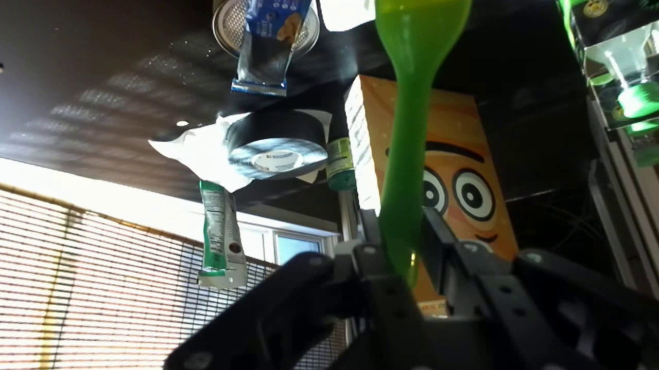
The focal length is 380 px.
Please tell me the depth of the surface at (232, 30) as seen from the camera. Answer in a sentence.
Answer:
From where the picture was taken, the surface at (232, 30) is about 304 mm away.
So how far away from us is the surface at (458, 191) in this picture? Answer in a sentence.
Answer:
The surface at (458, 191) sits 453 mm from the camera.
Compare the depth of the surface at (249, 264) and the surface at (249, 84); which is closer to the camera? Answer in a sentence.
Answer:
Checking the surface at (249, 264) against the surface at (249, 84), the one with less depth is the surface at (249, 84).
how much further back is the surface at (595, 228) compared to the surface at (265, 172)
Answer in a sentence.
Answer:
Subtracting the depth of the surface at (265, 172) from that of the surface at (595, 228) gives 2742 mm.
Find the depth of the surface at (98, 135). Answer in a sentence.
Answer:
By my estimate, the surface at (98, 135) is 550 mm from the camera.
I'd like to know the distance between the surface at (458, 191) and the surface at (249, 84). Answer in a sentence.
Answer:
The direct distance between the surface at (458, 191) and the surface at (249, 84) works out to 270 mm.
